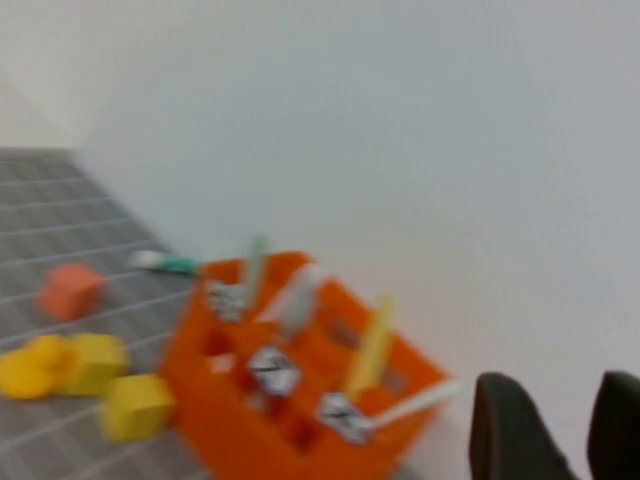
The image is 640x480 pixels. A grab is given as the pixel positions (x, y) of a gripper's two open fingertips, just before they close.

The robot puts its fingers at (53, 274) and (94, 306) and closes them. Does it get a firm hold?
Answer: Yes

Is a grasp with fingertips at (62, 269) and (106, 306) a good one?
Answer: Yes

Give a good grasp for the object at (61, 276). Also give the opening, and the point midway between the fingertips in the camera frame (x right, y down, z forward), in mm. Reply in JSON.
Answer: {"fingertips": [[48, 269], [99, 310]], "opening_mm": 67, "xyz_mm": [-226, 34, 564]}

